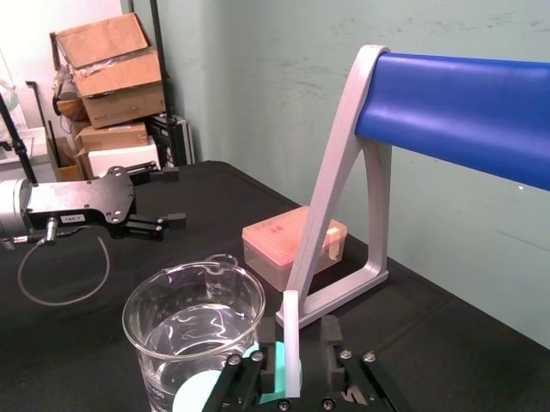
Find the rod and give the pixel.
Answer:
[292, 344]

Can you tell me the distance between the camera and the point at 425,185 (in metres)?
0.705

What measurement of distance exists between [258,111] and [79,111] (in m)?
1.262

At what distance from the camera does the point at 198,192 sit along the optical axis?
0.672 meters

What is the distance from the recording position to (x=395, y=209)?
0.787 metres

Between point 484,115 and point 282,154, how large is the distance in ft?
3.001

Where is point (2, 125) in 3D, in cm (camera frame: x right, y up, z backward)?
(-82.9, 25.8, -100.6)

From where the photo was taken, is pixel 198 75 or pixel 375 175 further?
pixel 198 75

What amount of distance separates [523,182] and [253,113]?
41.66 inches

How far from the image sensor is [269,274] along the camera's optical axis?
419 mm

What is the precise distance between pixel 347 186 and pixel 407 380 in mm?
637

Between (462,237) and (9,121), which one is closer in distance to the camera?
(462,237)

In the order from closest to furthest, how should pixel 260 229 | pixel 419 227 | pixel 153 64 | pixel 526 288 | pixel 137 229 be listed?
pixel 137 229 < pixel 260 229 < pixel 526 288 < pixel 419 227 < pixel 153 64

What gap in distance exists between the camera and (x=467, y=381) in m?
0.309

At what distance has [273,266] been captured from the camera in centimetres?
40.2

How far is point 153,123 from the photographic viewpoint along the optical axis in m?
1.739

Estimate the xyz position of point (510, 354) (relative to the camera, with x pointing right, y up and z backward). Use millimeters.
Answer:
(232, -143, -335)

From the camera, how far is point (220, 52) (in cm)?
125.5
